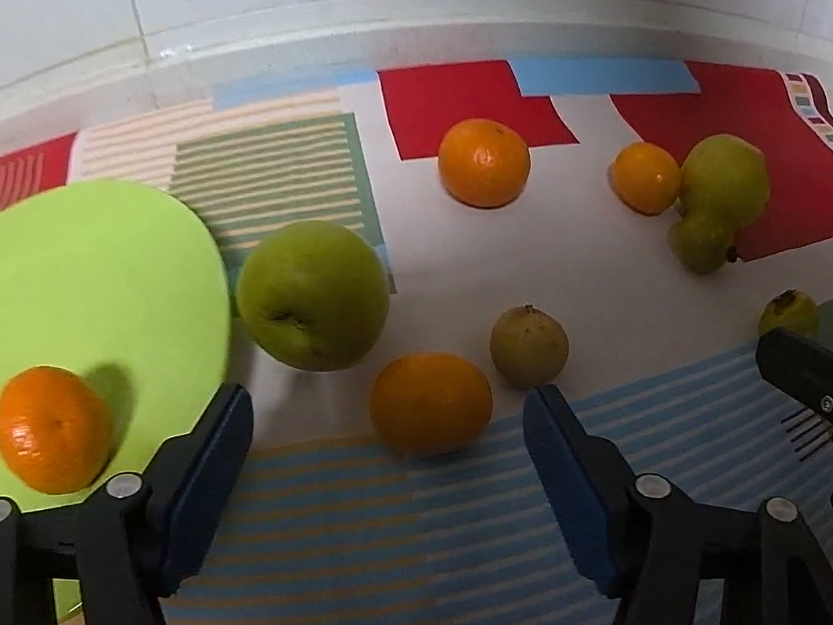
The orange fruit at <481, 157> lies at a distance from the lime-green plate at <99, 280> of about 177 mm.
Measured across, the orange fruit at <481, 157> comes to 41 mm.
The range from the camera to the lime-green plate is 187 mm.
